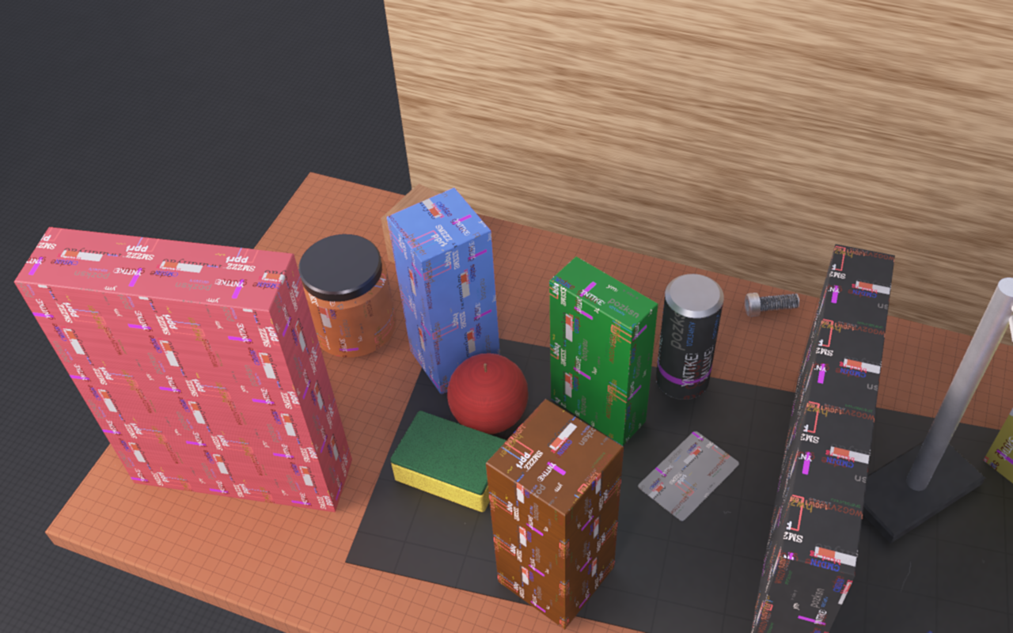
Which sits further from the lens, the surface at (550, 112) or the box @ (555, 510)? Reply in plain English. That would be the surface at (550, 112).
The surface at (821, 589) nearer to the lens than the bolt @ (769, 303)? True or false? True
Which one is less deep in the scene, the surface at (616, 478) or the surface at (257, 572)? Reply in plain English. The surface at (616, 478) is closer to the camera.
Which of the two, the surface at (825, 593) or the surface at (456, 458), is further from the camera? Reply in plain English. The surface at (456, 458) is deeper.
